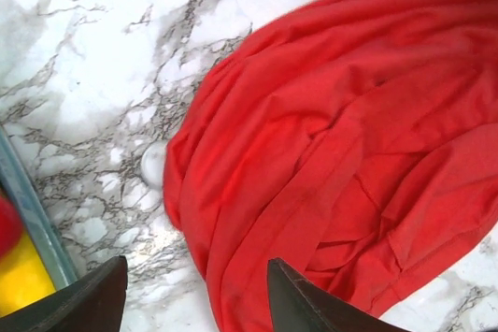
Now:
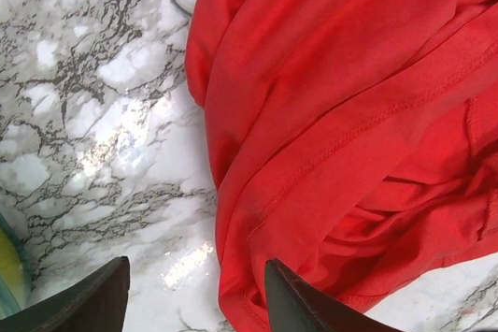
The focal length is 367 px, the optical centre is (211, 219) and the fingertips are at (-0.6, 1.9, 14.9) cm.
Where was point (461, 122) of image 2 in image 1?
[361, 191]
